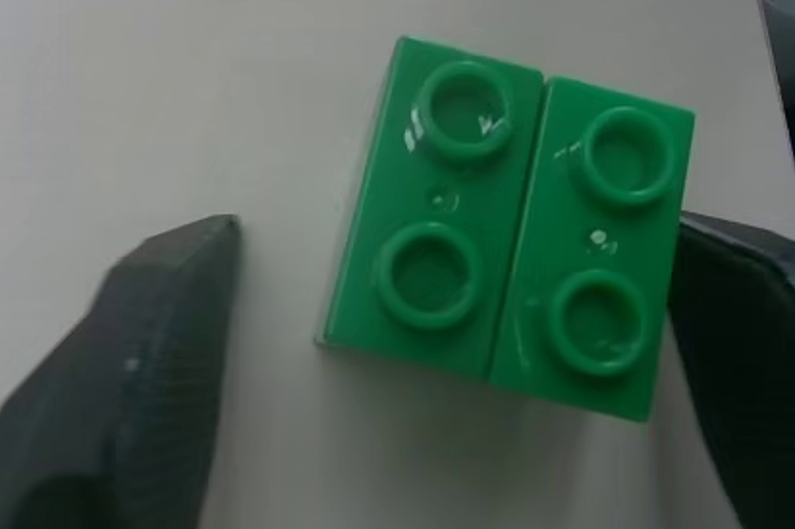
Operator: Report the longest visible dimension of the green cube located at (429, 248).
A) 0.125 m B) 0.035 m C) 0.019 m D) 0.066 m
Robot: B)
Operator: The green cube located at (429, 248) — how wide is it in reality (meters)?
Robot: 0.018 m
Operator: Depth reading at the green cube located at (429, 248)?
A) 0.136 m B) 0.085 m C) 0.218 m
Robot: B)
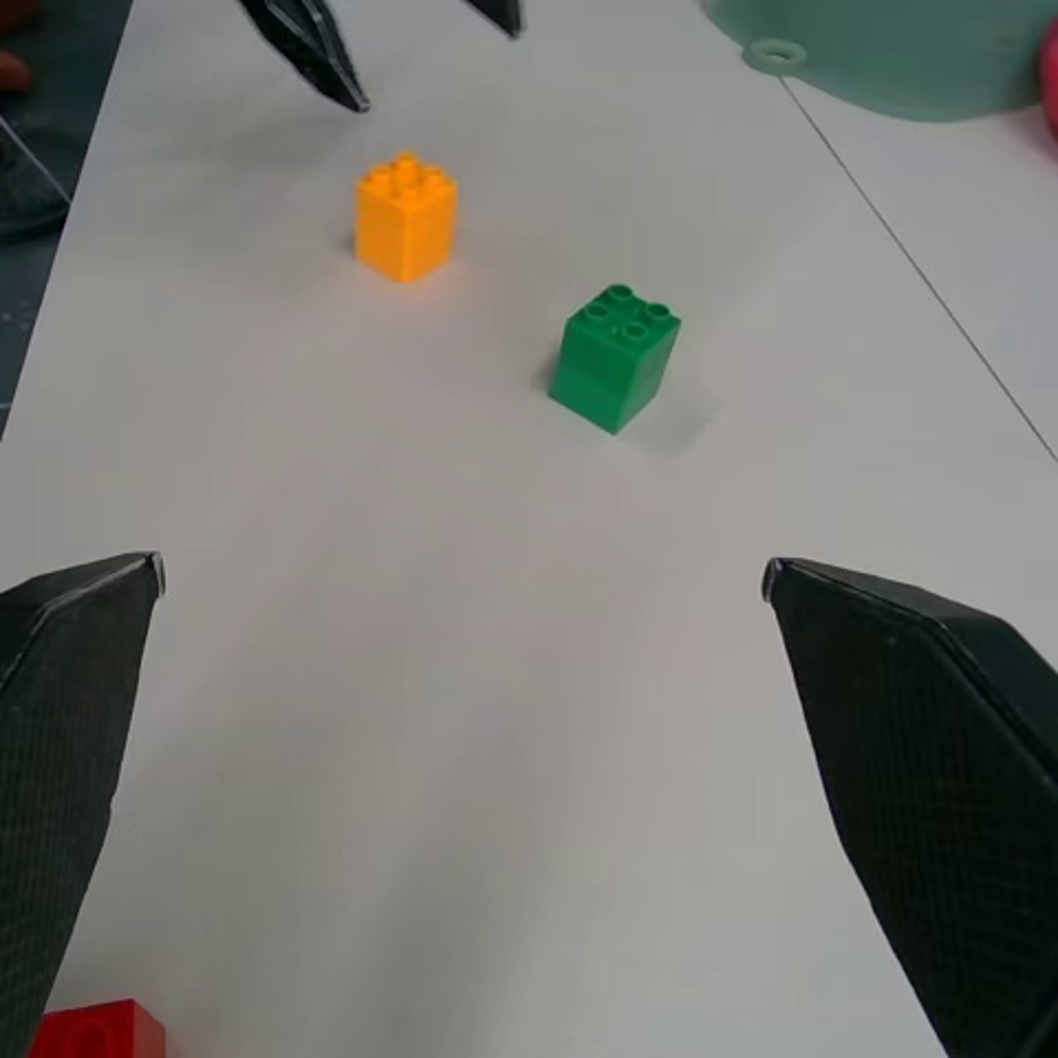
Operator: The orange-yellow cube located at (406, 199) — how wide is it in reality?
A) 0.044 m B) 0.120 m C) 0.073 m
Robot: A)
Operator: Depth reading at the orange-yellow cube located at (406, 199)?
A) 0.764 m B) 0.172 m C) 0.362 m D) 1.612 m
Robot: C)
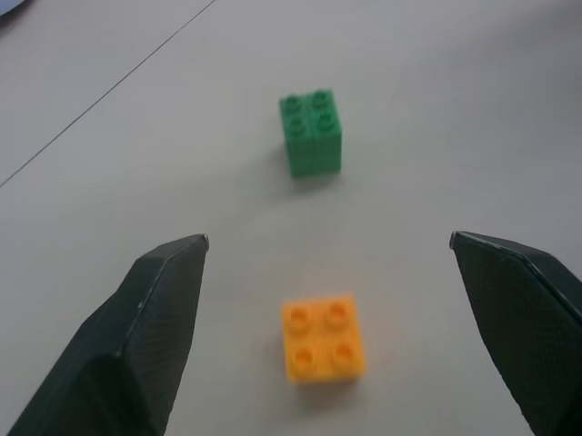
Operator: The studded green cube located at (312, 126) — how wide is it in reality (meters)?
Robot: 0.032 m
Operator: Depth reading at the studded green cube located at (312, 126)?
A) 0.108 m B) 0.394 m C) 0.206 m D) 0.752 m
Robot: C)
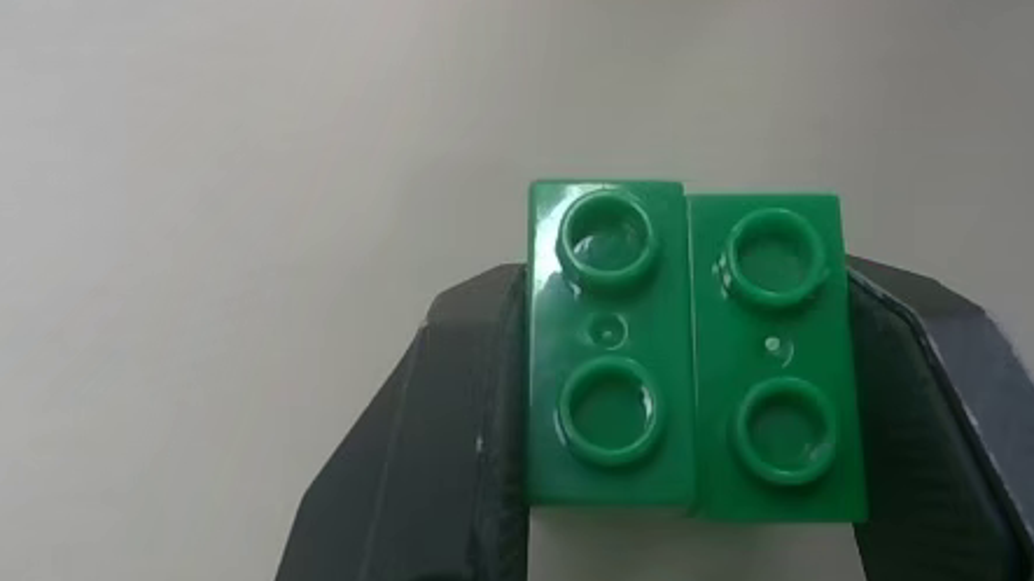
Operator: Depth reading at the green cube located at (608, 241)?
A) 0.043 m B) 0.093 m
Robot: B)
